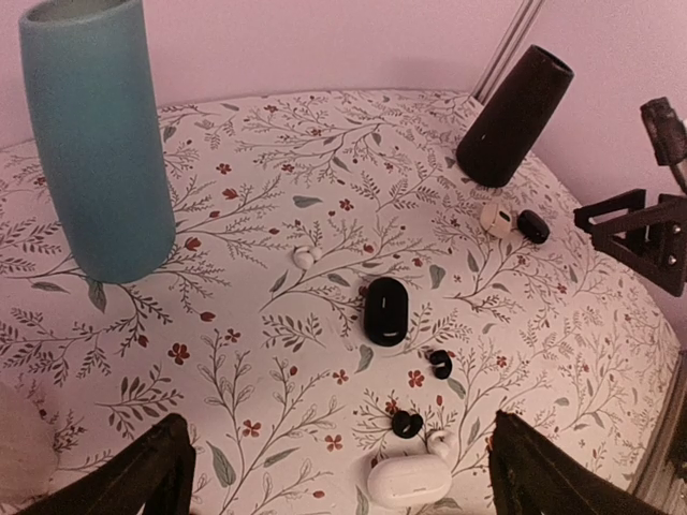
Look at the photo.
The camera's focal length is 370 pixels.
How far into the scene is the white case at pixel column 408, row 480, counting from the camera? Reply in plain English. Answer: The camera depth at the white case at pixel column 408, row 480 is 8.8 in.
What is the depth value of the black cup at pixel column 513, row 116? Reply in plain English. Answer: The black cup at pixel column 513, row 116 has a depth from the camera of 16.9 in.
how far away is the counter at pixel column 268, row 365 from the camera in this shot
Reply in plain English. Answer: The camera is separated from the counter at pixel column 268, row 365 by 10.8 in.
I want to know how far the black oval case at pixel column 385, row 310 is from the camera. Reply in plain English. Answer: In camera coordinates, the black oval case at pixel column 385, row 310 has a depth of 12.1 in.
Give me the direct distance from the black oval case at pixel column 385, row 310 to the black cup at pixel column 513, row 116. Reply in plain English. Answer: The estimated distance from the black cup at pixel column 513, row 116 to the black oval case at pixel column 385, row 310 is 12.8 in.
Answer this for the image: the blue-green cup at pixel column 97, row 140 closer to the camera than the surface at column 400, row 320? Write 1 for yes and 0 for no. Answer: 1
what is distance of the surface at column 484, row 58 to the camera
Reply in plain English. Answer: In camera coordinates, the surface at column 484, row 58 has a depth of 26.6 in.
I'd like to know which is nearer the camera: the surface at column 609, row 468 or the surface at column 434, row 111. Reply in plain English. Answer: Comparing how far the surface at column 609, row 468 and the surface at column 434, row 111 are from the camera, the nearer is the surface at column 609, row 468.
